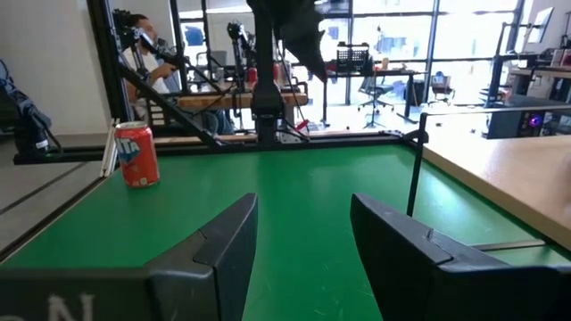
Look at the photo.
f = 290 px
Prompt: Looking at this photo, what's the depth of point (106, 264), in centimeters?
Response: 36.3 cm

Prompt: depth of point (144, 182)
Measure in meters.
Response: 0.575 m

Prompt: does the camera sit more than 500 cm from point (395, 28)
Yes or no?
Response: No

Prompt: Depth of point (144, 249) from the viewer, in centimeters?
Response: 39.1 cm

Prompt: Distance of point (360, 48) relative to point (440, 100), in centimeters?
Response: 139.6 cm

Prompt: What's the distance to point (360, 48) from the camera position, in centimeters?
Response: 341.0 cm

